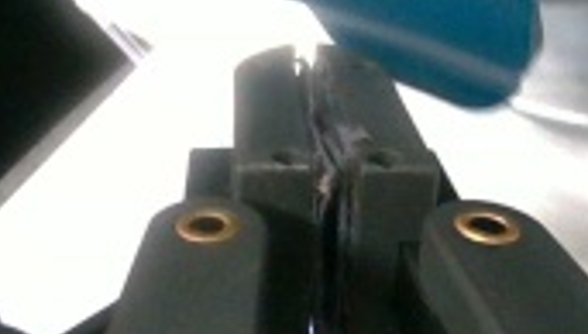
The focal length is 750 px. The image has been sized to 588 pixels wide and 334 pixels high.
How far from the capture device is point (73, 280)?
46.9 centimetres

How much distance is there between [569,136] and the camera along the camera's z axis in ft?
1.15

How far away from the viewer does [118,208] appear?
19.16 inches

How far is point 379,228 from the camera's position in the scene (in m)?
0.08

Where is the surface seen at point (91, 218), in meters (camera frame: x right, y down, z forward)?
(-0.135, 0.034, 0.493)

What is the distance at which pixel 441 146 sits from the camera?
1.247ft

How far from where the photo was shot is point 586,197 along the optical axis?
33.4 centimetres

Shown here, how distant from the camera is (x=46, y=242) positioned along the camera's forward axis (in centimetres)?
50.0

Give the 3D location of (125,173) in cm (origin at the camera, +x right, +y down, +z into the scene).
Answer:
(-11.4, 0.4, 50.1)

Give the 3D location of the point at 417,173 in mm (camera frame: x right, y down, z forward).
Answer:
(12, 1, 79)

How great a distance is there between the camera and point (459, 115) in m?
0.39

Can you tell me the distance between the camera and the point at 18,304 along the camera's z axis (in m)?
0.48
